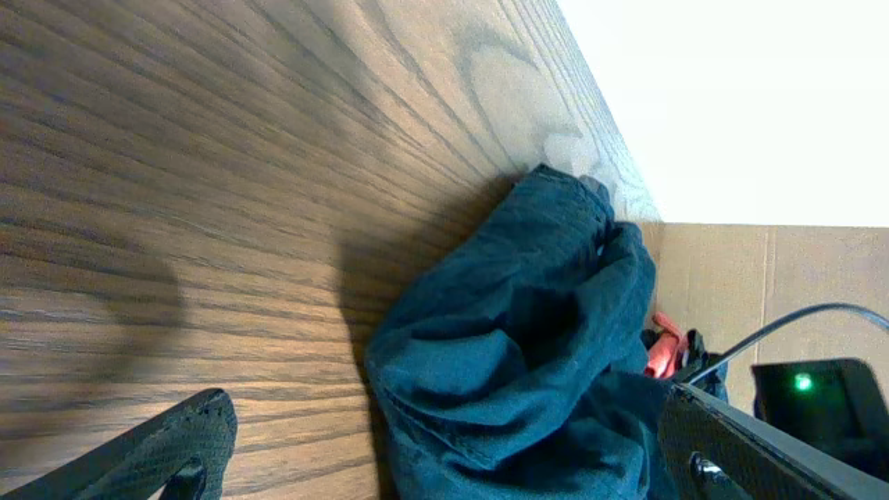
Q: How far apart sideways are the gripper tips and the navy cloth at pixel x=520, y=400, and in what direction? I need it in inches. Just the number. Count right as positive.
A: 1.1
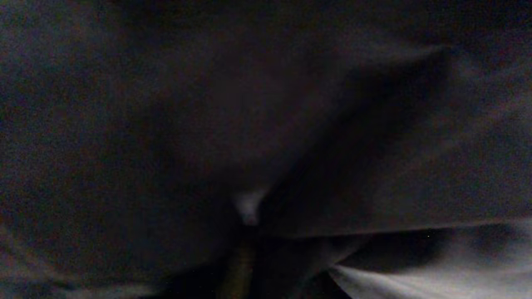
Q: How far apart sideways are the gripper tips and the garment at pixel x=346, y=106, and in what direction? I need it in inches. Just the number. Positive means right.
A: 1.2
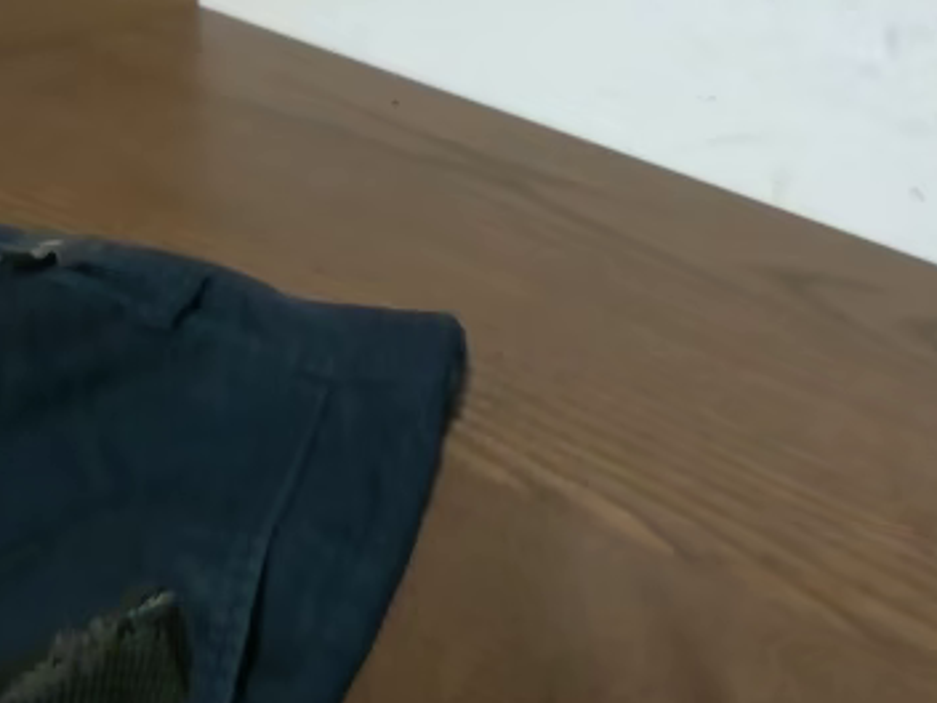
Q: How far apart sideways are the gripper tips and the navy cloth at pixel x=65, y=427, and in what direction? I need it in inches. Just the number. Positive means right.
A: -7.2
